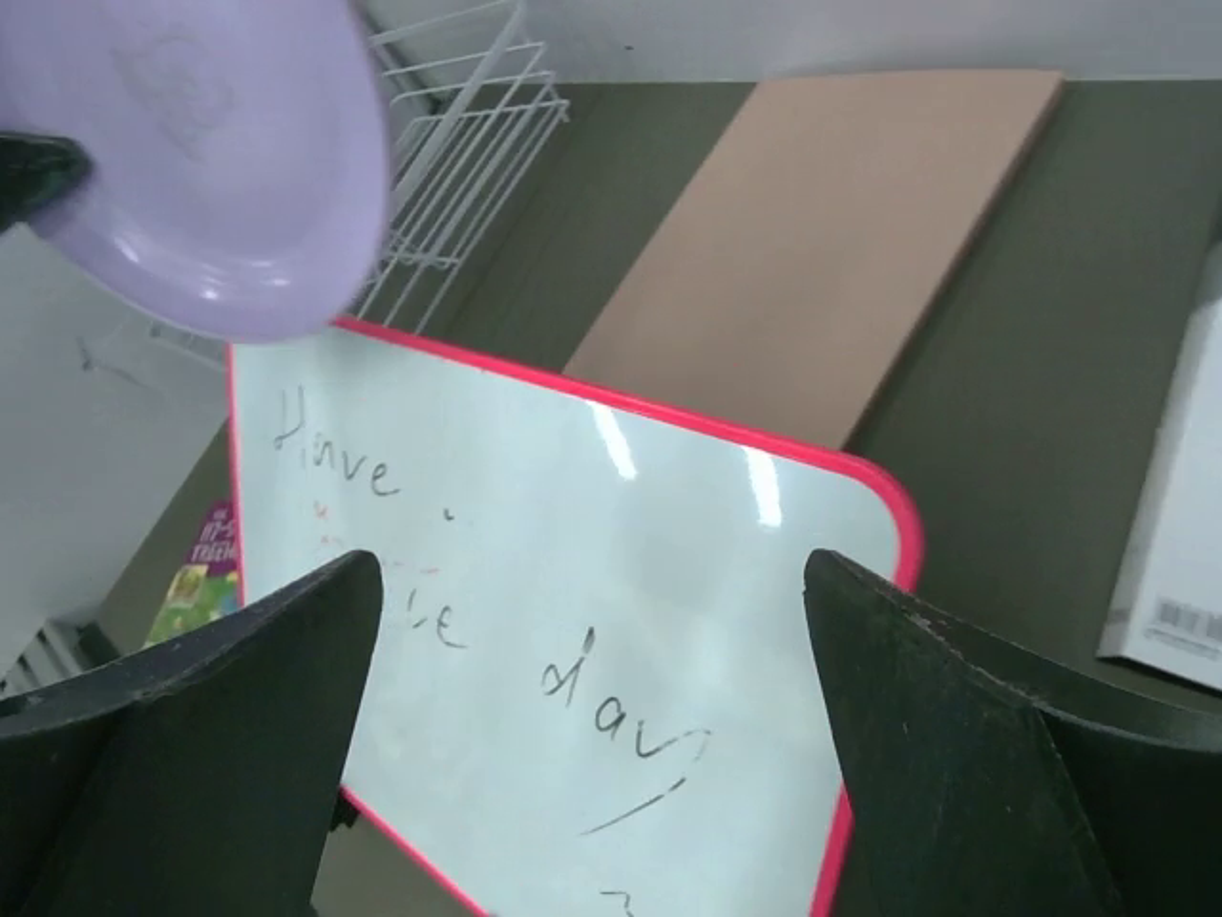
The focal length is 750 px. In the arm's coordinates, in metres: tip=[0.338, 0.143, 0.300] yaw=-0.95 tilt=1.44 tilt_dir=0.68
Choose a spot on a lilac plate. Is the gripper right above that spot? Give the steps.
Lilac plate: at (226, 119)
Where the gripper would land: (779, 716)
Error right in the image ≈ -0.144 m
Error up in the image ≈ 0.203 m
Image right, in the arm's axes = (cos(yaw), sin(yaw)) = (cos(-0.95), sin(-0.95)) = (0.582, -0.813)
Image up, in the arm's axes = (-sin(yaw), cos(yaw)) = (0.813, 0.582)
Move = error right × image right + error up × image up = -0.144 × (0.582, -0.813) + 0.203 × (0.813, 0.582) = (0.081, 0.235) m
Target = tip + move = (0.338, 0.143) + (0.081, 0.235) = (0.419, 0.378) m
Distance to move = √(0.081² + 0.235²) = 0.249 m
Lined up (within 0.02 m)? 0.249 ≥ 0.02, so no
